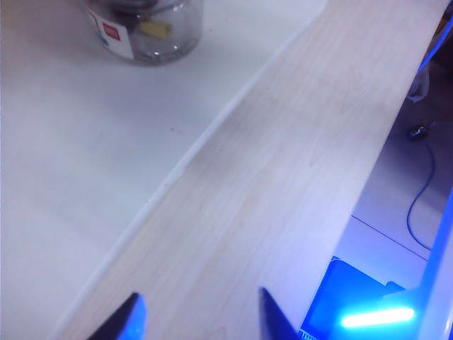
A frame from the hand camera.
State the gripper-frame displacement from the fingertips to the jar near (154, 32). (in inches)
left: 2.2, up: 2.0, forward: 8.4
